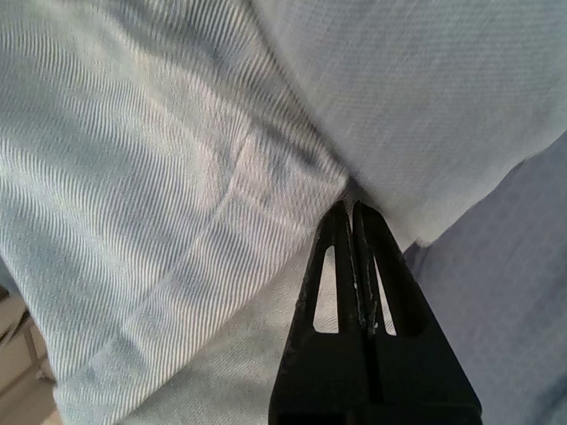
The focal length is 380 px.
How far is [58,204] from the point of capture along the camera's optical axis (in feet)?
0.460

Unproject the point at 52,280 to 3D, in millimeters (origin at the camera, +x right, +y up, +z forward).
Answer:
(-83, -25, 146)

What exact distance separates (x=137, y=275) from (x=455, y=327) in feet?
0.493

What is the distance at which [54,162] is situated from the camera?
0.138 m

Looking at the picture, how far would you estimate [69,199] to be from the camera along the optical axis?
13.8 centimetres

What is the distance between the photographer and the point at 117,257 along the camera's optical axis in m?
0.140

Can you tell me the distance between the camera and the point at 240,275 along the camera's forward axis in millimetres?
134

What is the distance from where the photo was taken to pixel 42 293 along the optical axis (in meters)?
0.146

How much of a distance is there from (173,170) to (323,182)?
2.04 inches

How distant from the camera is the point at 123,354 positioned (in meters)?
0.149

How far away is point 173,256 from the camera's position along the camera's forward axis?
0.448ft

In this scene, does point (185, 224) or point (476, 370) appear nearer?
point (185, 224)

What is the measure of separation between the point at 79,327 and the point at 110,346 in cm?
1.3

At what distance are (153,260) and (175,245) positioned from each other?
10 mm

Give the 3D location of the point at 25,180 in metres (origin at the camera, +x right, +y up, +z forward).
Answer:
(-0.089, 0.011, 0.140)

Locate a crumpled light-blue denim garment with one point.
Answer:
(116, 147)

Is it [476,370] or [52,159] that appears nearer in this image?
[52,159]
